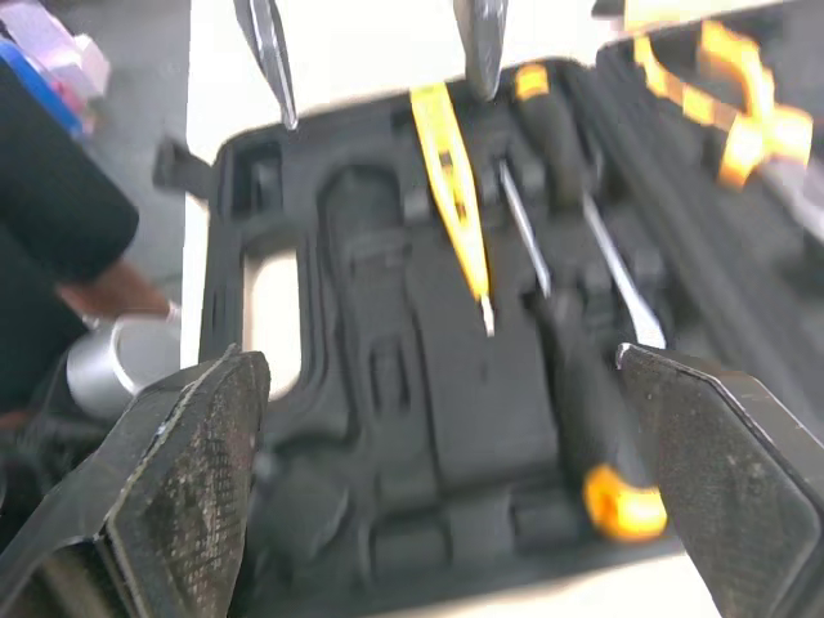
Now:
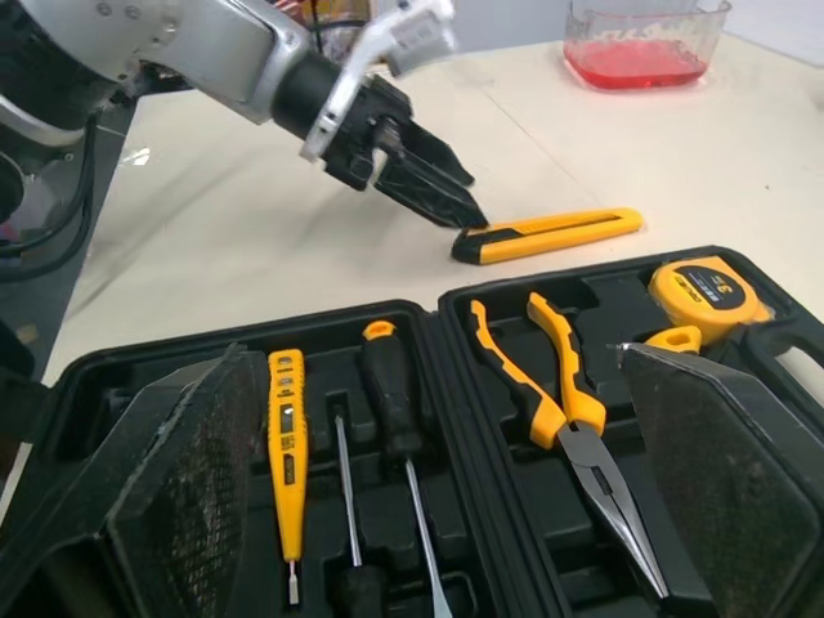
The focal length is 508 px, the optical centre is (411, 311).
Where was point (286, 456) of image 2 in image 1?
[456, 204]
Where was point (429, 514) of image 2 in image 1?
[617, 243]
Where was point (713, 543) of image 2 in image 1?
on the gripper
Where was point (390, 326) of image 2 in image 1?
[544, 75]
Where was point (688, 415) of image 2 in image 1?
on the gripper
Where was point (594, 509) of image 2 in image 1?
[805, 225]
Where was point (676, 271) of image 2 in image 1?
out of view
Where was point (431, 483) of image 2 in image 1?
[614, 217]
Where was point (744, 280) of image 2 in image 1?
out of view
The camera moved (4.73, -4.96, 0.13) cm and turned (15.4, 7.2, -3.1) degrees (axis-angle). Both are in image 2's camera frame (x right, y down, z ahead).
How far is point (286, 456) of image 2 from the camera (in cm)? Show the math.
Match in image 1: (456, 204)
Lens distortion: small
Without the rotation = (456, 204) rotated by (-15.4, -7.2, 3.1) degrees = (393, 343)
Parallax in y = 343 - 456 = -113 px
Pixels from centre = 343 - 311 = 32 px
Depth = (focal length * move down - pixels from centre * move ahead) / parallax = (508 * (-4.96) - 32 * 0.13) / (-113) = (-2519.68 - 4.16) / (-113) = -2523.84 / (-113) = 22.3 cm
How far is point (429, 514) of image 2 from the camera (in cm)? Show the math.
Match in image 1: (617, 243)
Lens distortion: small
Without the rotation = (617, 243) rotated by (-15.4, -7.2, 3.1) degrees = (546, 390)
Parallax in y = 390 - 514 = -124 px
Pixels from centre = 390 - 311 = 79 px
Depth = (focal length * move down - pixels from centre * move ahead) / parallax = (508 * (-4.96) - 79 * 0.13) / (-124) = (-2519.68 - 10.27) / (-124) = -2529.95 / (-124) = 20.4 cm
